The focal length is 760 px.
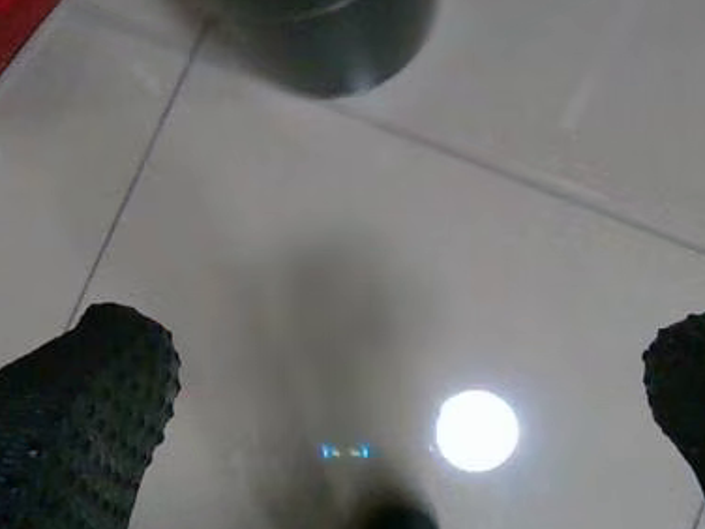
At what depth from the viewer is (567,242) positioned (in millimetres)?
663

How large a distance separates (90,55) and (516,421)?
511 millimetres

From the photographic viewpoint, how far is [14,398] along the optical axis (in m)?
0.074

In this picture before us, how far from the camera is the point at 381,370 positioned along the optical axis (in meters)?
0.665

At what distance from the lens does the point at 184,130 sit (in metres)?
0.703

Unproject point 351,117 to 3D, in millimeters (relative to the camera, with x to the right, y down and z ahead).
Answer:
(-1, -134, 692)

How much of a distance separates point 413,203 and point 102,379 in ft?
1.992

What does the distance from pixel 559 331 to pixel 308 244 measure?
0.765ft

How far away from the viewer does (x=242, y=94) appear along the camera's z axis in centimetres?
70.1

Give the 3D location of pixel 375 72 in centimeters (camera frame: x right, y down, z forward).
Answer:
(2.0, -16.9, 66.6)

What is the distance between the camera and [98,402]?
8.0cm

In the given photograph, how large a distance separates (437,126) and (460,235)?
101mm

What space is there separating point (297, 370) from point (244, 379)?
4.7 centimetres

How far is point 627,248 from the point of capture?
657mm

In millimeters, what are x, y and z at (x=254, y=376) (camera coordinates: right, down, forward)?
(-87, 98, 673)

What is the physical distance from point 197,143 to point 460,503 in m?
0.396

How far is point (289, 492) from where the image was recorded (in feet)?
2.160

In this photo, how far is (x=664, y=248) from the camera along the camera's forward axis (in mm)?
654
